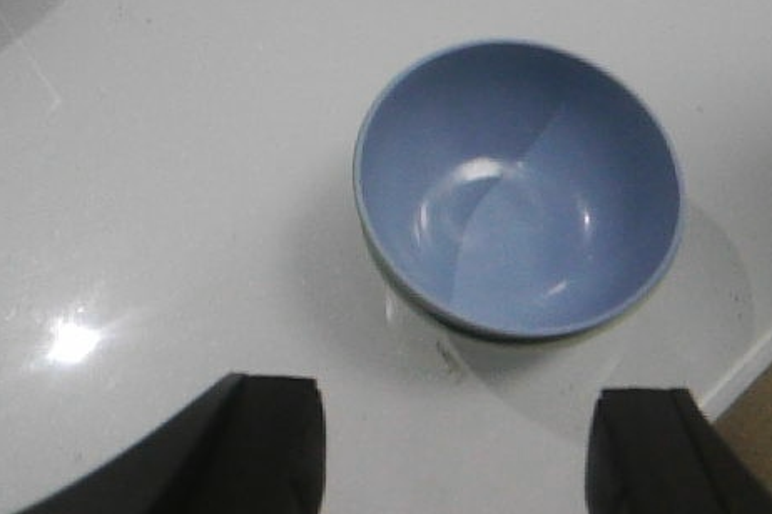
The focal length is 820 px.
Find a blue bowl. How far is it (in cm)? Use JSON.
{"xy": [517, 187], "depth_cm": 38.4}
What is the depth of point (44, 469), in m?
0.350
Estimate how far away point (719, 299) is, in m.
0.380
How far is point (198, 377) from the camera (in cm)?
36.7
